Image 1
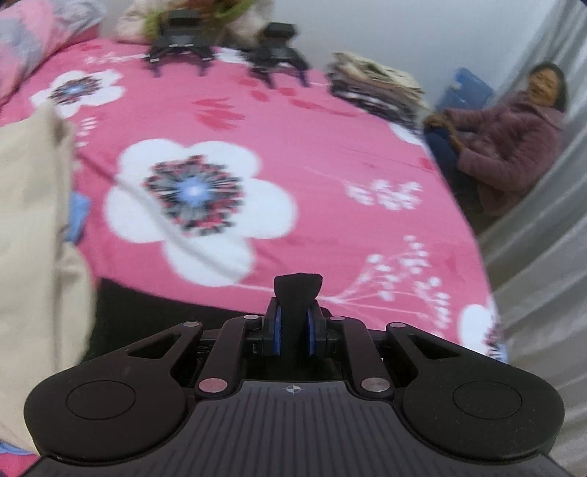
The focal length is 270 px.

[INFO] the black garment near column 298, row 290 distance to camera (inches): 5
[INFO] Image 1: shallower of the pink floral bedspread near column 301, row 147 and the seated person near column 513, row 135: pink floral bedspread
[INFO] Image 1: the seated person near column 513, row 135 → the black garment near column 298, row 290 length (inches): 44
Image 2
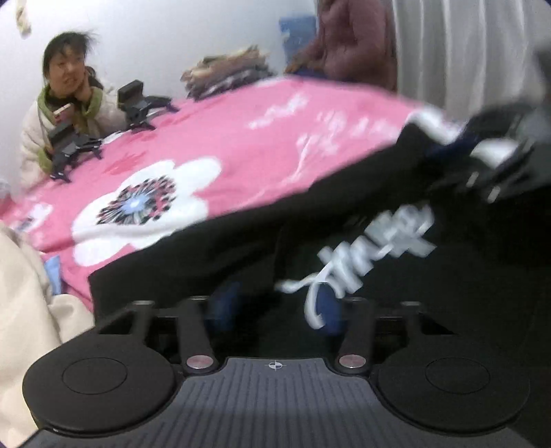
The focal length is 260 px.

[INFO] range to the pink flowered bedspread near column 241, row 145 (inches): 14
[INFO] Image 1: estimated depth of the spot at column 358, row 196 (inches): 16
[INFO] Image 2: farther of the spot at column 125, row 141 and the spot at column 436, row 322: spot at column 125, row 141
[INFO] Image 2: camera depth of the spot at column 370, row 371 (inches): 2
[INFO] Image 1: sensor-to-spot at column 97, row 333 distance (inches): 7
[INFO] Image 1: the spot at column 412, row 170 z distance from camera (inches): 20
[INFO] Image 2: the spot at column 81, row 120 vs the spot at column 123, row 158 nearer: spot at column 123, row 158
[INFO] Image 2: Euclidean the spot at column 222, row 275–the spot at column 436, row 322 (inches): 5
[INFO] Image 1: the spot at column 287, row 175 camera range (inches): 15
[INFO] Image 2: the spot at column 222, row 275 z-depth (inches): 6
